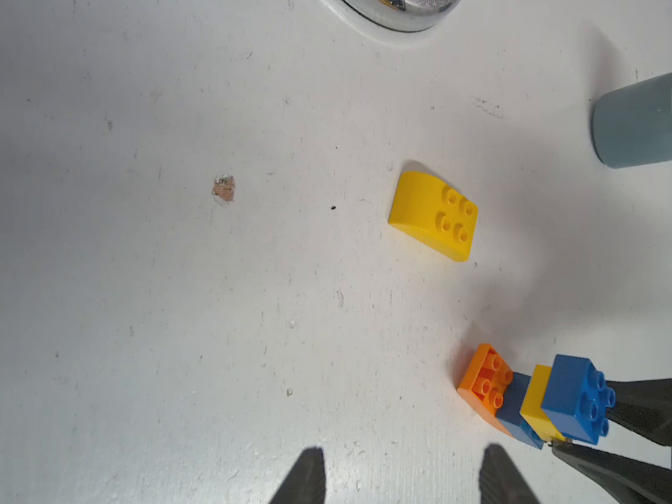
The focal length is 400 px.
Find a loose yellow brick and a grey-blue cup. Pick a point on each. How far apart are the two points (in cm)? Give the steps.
Loose yellow brick: pixel (432, 218), depth ≈ 24.1 cm
Grey-blue cup: pixel (644, 128), depth ≈ 38.2 cm
Gap in the image plane ≈ 23.3 cm
Depth gap = 38.2 − 24.1 = 14.1 cm
Straight-line distance = √(gap in the image plane² + depth gap²) = √(23.3² + 14.1²) = 27.2 cm
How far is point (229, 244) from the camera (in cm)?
18.3
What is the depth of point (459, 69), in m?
0.296
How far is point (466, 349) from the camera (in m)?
0.281
